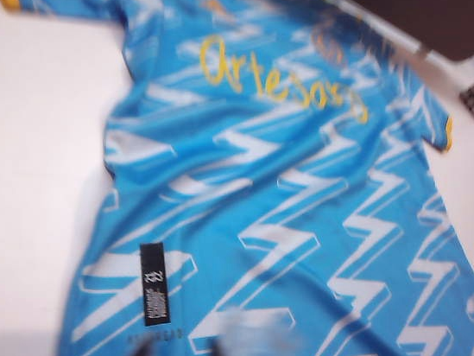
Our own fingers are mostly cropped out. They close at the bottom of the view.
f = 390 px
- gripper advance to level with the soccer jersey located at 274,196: 0.253 meters
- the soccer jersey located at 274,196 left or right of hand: right
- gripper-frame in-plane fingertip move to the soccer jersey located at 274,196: 0.058 meters right and 0.098 meters down
